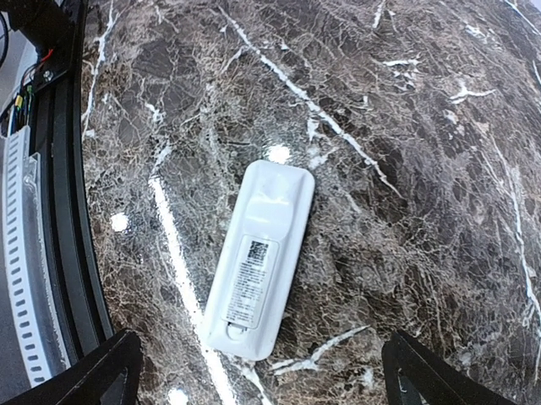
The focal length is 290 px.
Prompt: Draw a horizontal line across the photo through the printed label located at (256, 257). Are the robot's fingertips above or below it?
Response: Below.

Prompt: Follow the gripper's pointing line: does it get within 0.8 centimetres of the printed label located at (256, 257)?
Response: No.

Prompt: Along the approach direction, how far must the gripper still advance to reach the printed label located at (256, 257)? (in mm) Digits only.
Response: 82

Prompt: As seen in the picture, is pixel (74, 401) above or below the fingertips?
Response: Below.

